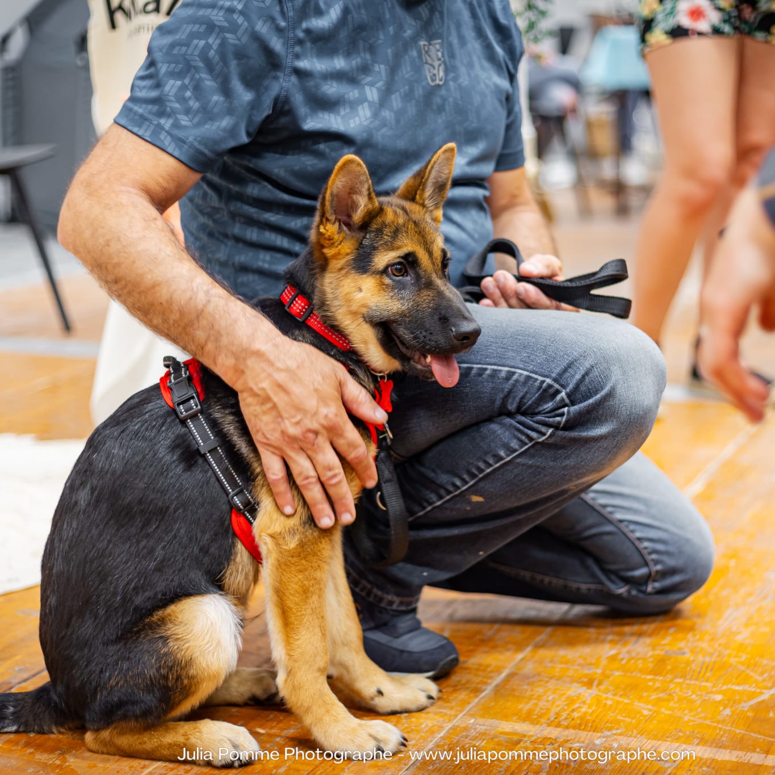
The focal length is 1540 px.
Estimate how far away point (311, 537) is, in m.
1.474
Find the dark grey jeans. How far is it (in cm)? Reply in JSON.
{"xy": [540, 474], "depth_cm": 159.8}
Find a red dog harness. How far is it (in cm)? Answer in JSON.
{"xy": [214, 455], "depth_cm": 147.8}
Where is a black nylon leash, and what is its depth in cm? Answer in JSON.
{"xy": [554, 287], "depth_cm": 165.2}
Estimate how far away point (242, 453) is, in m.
1.488
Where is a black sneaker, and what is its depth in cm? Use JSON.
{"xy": [403, 641], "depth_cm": 167.7}
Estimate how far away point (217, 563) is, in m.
1.473
